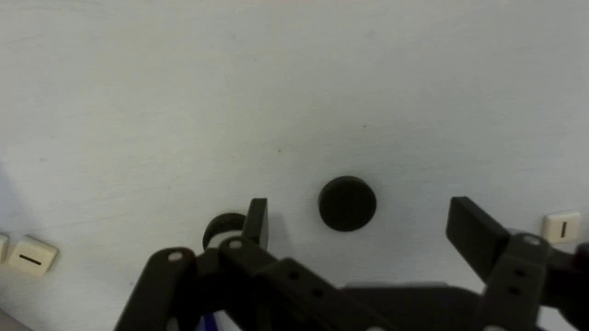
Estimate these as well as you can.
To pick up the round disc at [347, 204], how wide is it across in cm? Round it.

About 3cm.

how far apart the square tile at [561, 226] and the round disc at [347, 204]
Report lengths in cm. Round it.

About 13cm.

